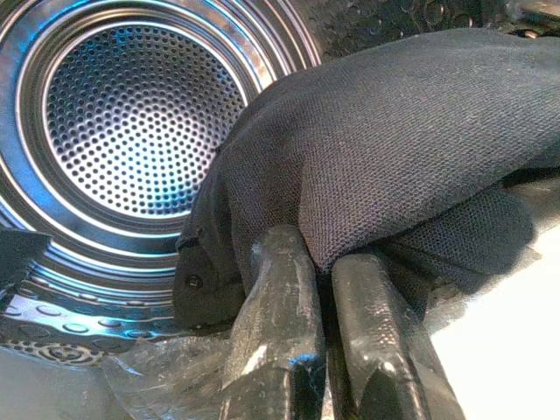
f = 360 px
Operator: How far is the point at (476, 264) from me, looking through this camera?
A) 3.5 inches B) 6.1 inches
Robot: A
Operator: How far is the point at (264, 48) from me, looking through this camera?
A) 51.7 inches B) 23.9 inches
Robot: B
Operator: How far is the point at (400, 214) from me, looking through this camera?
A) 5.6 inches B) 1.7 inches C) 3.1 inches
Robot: C
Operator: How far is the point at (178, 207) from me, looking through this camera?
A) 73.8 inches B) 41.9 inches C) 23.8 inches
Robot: C
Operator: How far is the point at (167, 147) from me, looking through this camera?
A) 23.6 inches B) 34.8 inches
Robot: A
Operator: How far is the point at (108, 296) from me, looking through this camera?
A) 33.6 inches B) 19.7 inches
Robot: B
